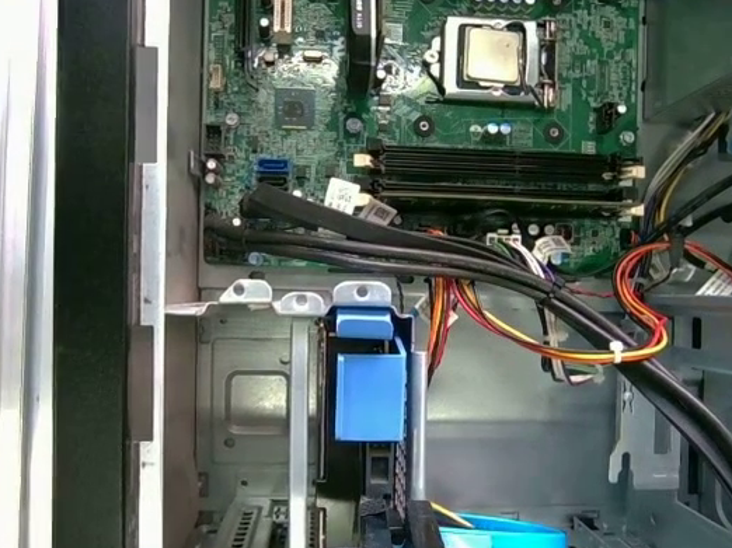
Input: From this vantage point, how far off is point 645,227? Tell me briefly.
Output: Seen from the camera, point 645,227 lies at a depth of 30.9 cm.
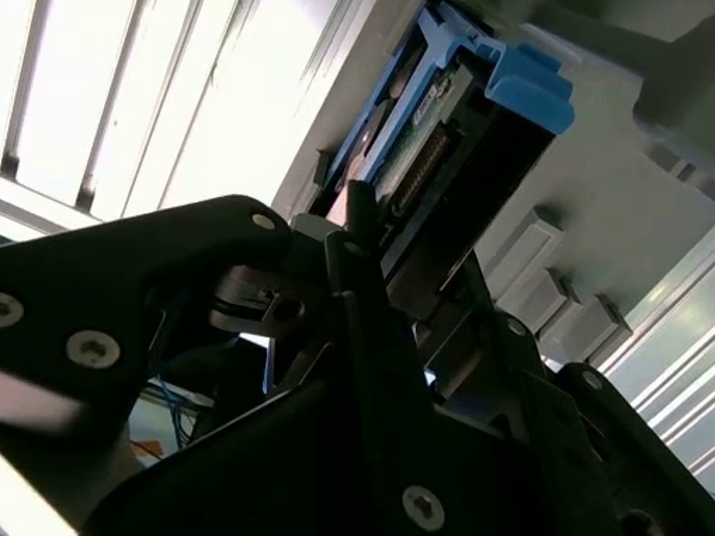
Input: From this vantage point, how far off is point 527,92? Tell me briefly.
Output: Seen from the camera, point 527,92 lies at a depth of 10.8 cm.
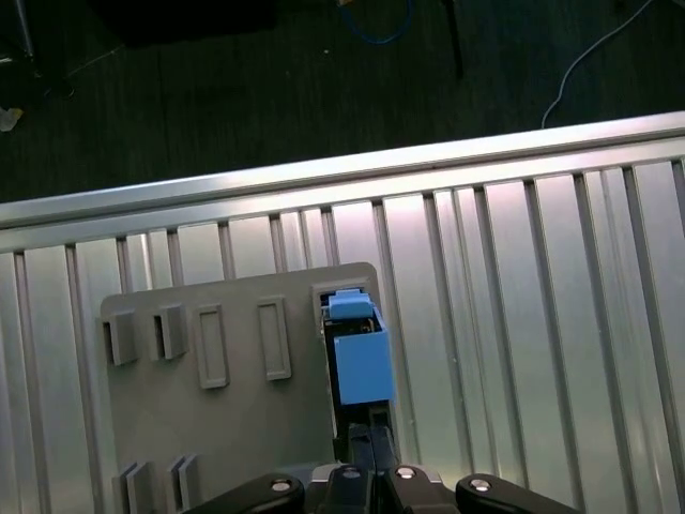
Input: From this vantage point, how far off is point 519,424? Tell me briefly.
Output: Seen from the camera, point 519,424 lies at a depth of 32.0 cm.
